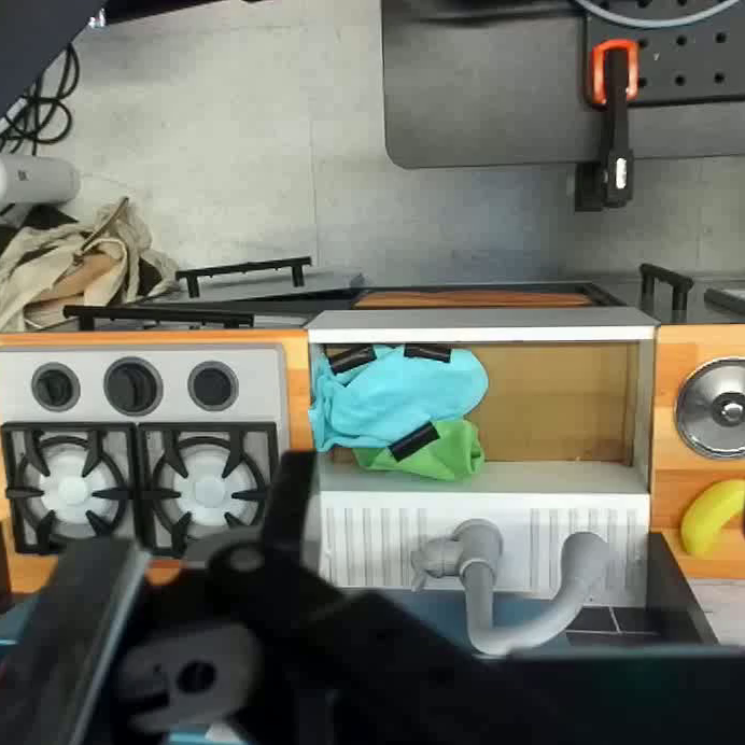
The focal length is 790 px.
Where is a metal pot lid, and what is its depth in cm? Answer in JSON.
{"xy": [730, 402], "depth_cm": 72.8}
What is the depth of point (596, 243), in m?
1.34
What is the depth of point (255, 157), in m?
1.38
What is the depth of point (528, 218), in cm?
134.3
